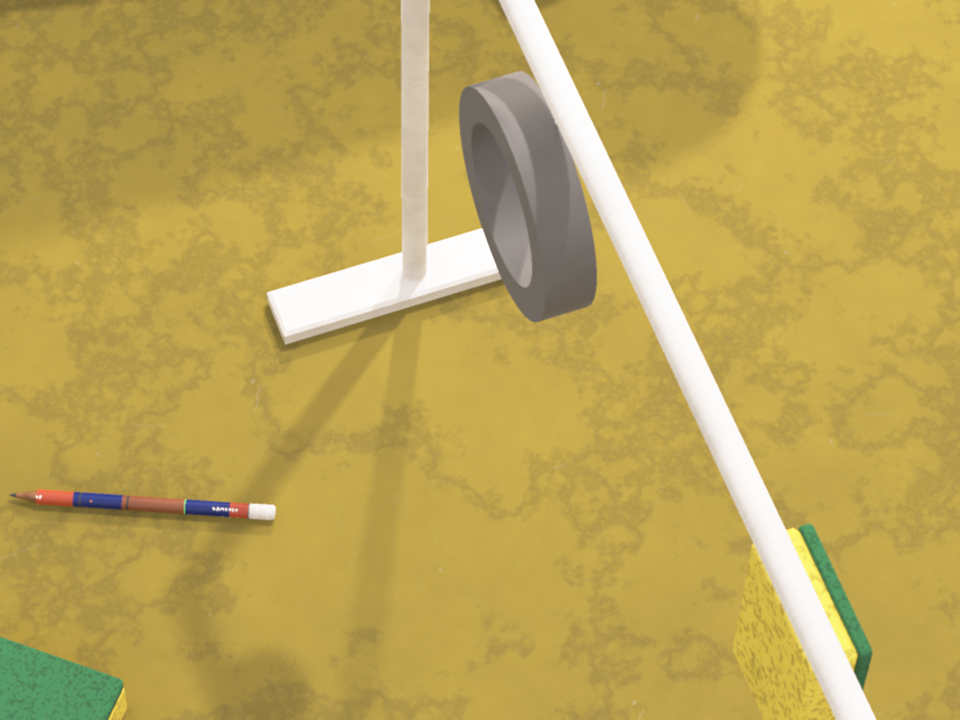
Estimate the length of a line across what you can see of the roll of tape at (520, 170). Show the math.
True size ≈ 10.7 cm
Edge pixels: (494, 78), (562, 314)
Apparent size = sqrt((562 - 494)^2 + (314 - 78)^2) = 246 px
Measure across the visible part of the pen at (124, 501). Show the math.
True size ≈ 14.0 cm
Edge pixels: (10, 494), (274, 512)
Apparent size = sqrt((274 - 10)^2 + (512 - 494)^2) = 265 px
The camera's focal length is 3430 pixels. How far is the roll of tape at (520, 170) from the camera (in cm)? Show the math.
Distance = focal length * true size / apparent size = 3430 * 10.7 / 246 = 149.2 cm
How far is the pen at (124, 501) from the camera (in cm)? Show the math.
Distance = focal length * true size / apparent size = 3430 * 14.0 / 265 = 181.2 cm
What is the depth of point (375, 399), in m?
1.847
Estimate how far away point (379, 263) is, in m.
1.878
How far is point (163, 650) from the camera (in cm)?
176.5
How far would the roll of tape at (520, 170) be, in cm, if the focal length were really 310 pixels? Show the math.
Distance = focal length * true size / apparent size = 310 * 10.7 / 246 = 13.5 cm
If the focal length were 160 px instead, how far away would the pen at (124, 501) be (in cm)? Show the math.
Distance = focal length * true size / apparent size = 160 * 14.0 / 265 = 8.5 cm
